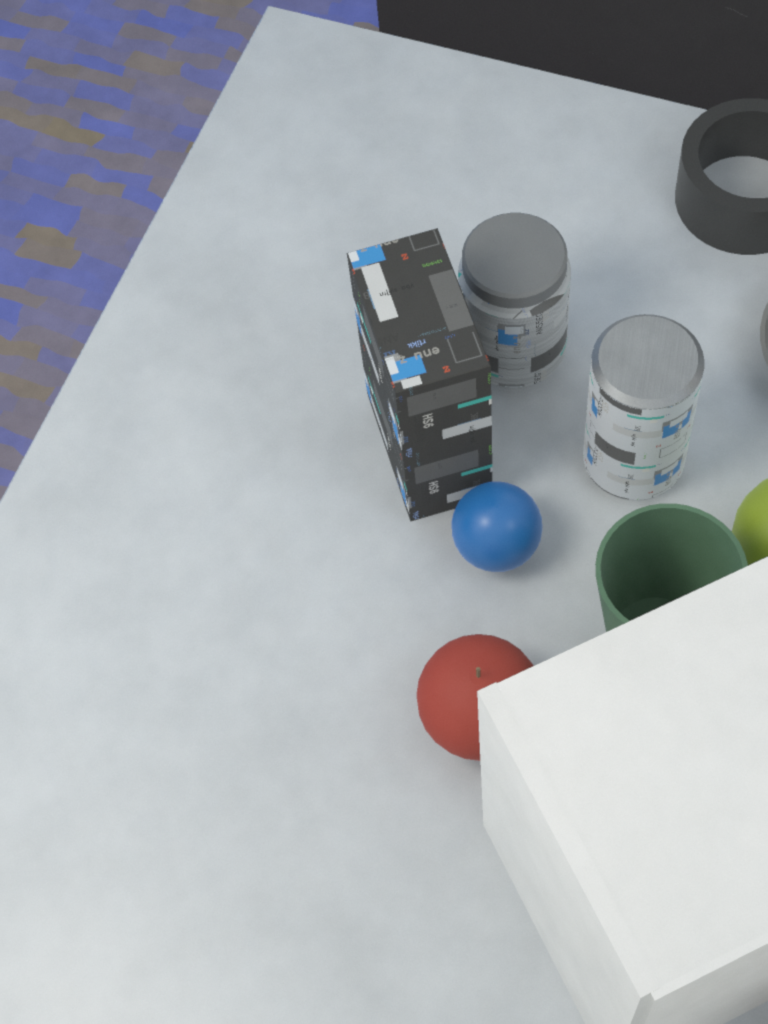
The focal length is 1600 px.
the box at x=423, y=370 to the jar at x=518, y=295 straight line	4.6 in
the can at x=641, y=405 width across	2.5 in
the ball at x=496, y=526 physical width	2.2 in
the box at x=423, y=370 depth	35.4 in
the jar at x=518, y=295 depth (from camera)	38.7 in
